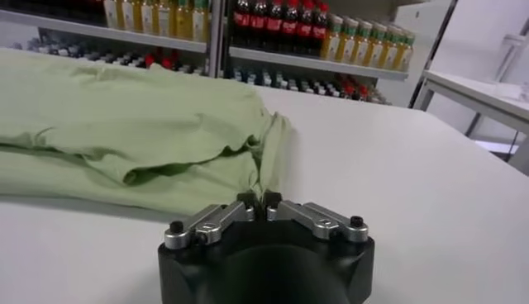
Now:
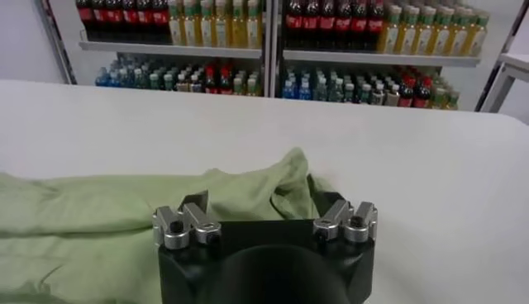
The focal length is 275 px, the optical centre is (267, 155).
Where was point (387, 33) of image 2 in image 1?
[329, 41]
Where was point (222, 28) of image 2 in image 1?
[165, 16]
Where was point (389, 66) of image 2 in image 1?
[331, 74]
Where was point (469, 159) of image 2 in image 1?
[394, 142]
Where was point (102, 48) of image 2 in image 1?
[18, 20]
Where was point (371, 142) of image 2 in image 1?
[304, 123]
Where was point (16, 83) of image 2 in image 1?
out of view
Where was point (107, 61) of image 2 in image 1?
[25, 38]
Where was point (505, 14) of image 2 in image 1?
[426, 37]
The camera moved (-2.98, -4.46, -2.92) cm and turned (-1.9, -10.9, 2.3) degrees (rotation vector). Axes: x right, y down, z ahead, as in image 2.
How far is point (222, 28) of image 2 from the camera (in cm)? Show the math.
In image 1: (165, 16)
Lens distortion: small
Corrected for the turn = (165, 16) rotated by (1.9, 10.9, -2.3) degrees = (215, 15)
Disparity in y = 15 - 28 = -13 px
Pixels from centre = 15 - 155 = -140 px
Depth = (focal length × move down - pixels from centre × move ahead) / disparity = (275 × (-4.46) - (-140) × (-2.92)) / (-13) = (-1226.5 - 408.8) / (-13) = -1635.3 / (-13) = 125.8 cm
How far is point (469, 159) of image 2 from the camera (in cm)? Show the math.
In image 1: (394, 142)
Lens distortion: small
Corrected for the turn = (394, 142) rotated by (1.9, 10.9, -2.3) degrees = (464, 124)
Disparity in y = 124 - 159 = -35 px
Pixels from centre = 124 - 155 = -31 px
Depth = (focal length × move down - pixels from centre × move ahead) / disparity = (275 × (-4.46) - (-31) × (-2.92)) / (-35) = (-1226.5 - 90.52) / (-35) = -1317.02 / (-35) = 37.6 cm
